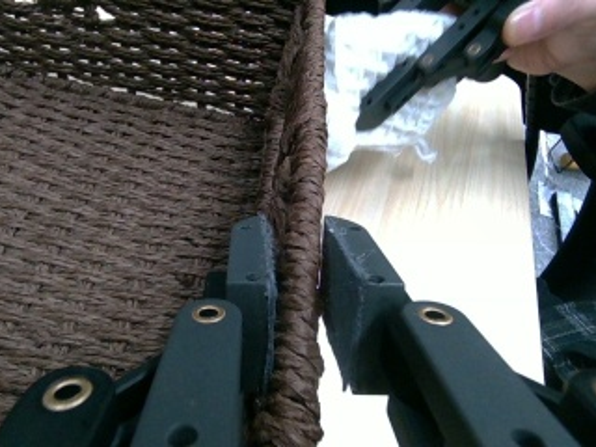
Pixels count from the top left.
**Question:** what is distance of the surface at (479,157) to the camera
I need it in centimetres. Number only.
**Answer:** 35.0

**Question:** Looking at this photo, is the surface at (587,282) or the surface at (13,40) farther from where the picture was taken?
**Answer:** surface at (587,282)

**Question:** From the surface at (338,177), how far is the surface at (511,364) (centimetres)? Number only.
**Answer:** 15.5

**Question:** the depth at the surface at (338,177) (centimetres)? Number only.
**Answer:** 29.7

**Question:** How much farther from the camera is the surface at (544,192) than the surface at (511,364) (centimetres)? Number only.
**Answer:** 119.0

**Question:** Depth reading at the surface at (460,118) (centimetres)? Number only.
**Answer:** 38.4

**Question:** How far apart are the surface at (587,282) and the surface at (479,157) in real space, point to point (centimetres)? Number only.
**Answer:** 25.7

